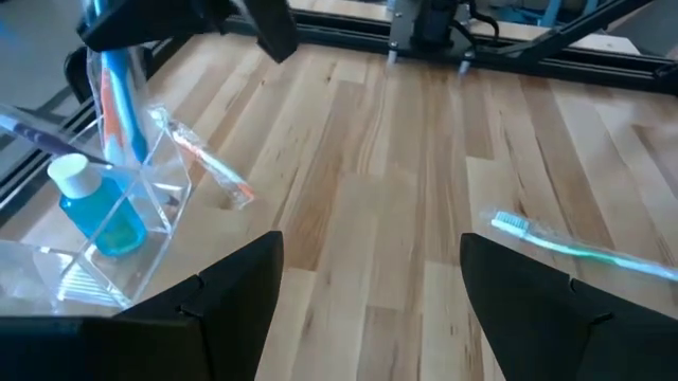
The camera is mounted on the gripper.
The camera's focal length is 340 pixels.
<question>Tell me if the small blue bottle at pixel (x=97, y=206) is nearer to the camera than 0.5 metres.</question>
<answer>Yes</answer>
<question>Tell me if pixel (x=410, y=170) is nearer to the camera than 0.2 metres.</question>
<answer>No</answer>
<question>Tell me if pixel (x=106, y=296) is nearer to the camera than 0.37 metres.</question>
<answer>Yes</answer>
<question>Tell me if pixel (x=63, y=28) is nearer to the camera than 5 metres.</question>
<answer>Yes</answer>
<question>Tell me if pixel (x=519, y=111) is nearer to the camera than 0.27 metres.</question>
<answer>No</answer>
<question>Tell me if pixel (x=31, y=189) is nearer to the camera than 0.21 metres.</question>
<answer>No</answer>
